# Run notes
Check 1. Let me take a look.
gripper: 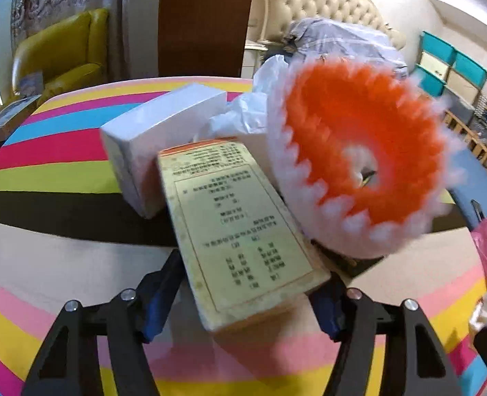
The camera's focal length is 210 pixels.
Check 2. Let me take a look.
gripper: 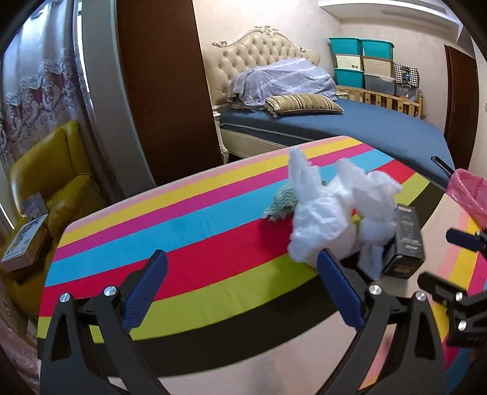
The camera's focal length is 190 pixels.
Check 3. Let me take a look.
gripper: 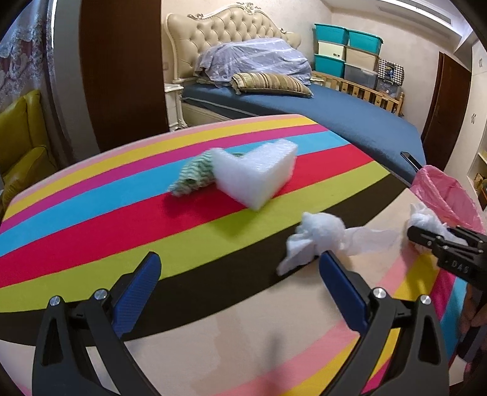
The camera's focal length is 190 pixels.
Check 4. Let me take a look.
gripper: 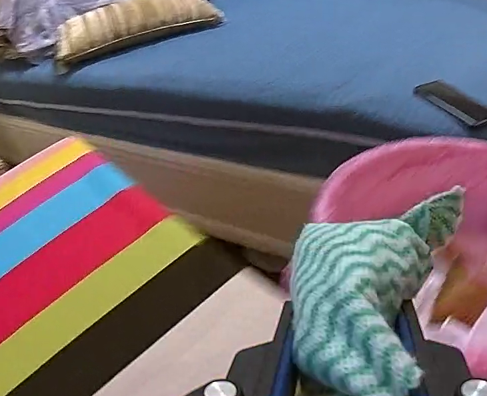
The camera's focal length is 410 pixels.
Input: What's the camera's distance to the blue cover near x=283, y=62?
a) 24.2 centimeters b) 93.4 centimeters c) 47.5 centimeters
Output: b
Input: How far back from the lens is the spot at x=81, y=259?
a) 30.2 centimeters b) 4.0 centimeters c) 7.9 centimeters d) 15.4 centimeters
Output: a
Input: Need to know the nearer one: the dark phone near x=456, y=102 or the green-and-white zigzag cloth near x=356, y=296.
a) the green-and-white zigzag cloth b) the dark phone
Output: a
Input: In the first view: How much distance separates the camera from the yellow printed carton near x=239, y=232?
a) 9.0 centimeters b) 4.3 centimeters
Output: a
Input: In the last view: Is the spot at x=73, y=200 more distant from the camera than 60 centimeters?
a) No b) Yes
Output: a
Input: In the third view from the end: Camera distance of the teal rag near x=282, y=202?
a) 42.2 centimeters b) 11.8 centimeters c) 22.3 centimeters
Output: c
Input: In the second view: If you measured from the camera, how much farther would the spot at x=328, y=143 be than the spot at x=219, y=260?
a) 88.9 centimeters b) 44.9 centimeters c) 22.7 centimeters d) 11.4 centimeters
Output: c
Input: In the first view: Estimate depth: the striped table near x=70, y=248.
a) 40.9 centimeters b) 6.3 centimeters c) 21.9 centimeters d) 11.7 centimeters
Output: d
